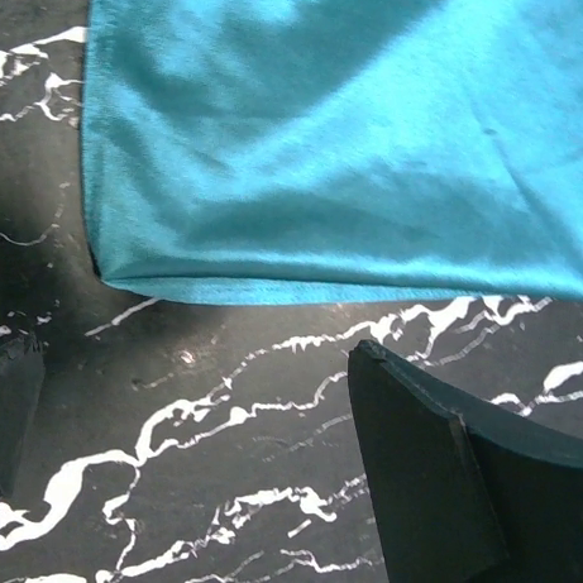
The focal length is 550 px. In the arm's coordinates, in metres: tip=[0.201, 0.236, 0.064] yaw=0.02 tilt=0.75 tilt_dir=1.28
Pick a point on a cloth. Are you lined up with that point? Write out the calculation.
Cloth: pixel (369, 137)
Spot straight below the gripper: (156, 311)
Offset right in the image: about 0.080 m
Offset up in the image: about 0.063 m
Image right, in the arm's axes = (cos(yaw), sin(yaw)) = (cos(0.02), sin(0.02)) = (1.000, 0.020)
Image up, in the arm's axes = (-sin(yaw), cos(yaw)) = (-0.020, 1.000)
Move = offset right * image right + offset up * image up = 0.080 * (1.000, 0.020) + 0.063 * (-0.020, 1.000) = (0.079, 0.065) m
Target = tip + move = (0.201, 0.236) + (0.079, 0.065) = (0.280, 0.301) m
Length of the move = sqrt(0.079^2 + 0.065^2) = 0.102 m
Lined up (within 0.02 m)? 0.102 >= 0.02, so no
